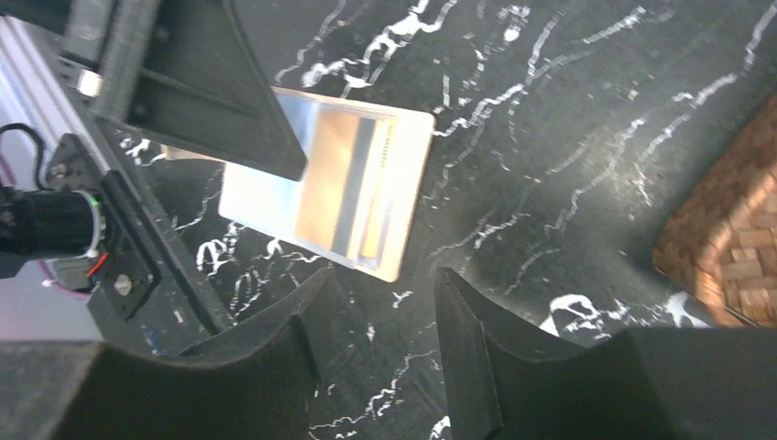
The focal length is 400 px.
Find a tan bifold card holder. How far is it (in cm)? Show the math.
Position in the image: (338, 213)
Edge pixels: (305, 248), (341, 99)
Size in pixels = √((341 − 305)² + (248 − 99)²) = 153 px
Real size ≈ 9.9 cm
Distance = focal length × real size / size in pixels = 400 × 9.9 / 153 = 25.9 cm
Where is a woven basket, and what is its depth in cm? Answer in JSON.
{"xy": [716, 249], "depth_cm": 11.7}
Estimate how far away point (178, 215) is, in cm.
34.1
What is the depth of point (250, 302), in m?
0.308
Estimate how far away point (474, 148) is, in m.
0.225
